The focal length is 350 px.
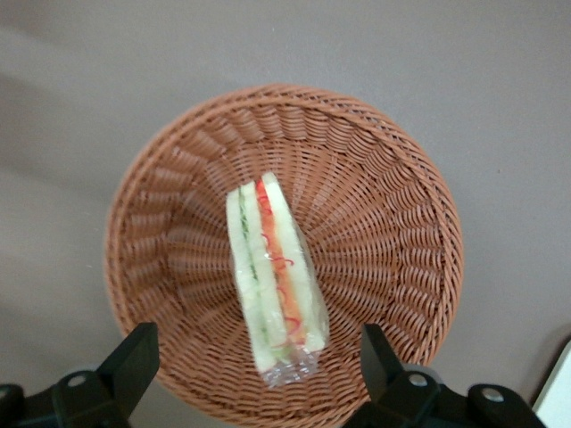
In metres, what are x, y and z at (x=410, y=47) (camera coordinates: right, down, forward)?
(0.108, -0.151, 0.303)

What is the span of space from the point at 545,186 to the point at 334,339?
243 mm

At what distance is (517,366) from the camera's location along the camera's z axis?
0.345 m

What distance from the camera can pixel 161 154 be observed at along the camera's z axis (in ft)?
0.888

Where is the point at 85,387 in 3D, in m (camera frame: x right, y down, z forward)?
(-0.060, 0.050, 0.101)

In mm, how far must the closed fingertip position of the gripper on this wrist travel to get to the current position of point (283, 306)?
62

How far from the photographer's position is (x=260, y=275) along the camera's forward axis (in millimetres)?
239

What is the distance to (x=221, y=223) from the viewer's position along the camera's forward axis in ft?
1.048

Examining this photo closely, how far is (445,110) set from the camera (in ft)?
1.018

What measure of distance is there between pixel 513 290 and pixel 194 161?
12.76 inches

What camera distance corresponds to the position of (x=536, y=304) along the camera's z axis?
33.5 cm

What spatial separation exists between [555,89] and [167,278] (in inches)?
15.44

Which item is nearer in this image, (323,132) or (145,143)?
(323,132)

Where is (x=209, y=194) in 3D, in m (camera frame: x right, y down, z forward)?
(-0.072, -0.022, 0.318)

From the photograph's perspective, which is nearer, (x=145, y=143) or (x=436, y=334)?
(x=436, y=334)

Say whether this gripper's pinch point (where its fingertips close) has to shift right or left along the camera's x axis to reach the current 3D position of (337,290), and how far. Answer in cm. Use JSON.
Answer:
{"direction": "right", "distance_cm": 5.8}

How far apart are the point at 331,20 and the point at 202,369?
1.102 feet

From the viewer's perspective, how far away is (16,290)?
347 mm

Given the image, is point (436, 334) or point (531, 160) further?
point (531, 160)

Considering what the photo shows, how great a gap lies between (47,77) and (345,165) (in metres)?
0.284

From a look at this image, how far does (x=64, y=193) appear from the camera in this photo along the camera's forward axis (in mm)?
331

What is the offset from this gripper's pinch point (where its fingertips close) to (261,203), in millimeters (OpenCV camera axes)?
(-8, -64, 107)

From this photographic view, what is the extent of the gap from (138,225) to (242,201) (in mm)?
95

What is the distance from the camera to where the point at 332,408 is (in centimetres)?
30.5

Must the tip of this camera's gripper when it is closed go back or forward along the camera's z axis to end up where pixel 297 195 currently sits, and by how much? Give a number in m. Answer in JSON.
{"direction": "forward", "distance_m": 0.150}
